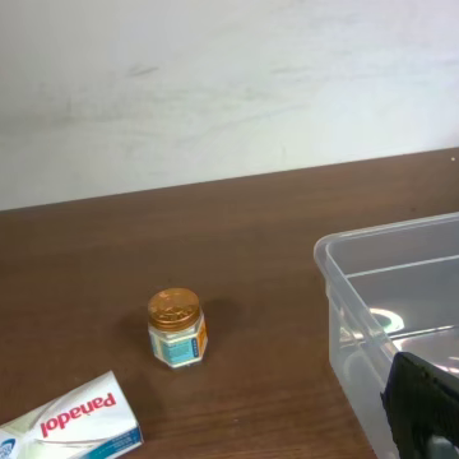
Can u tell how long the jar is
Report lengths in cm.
6.1
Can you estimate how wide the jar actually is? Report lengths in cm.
4.3
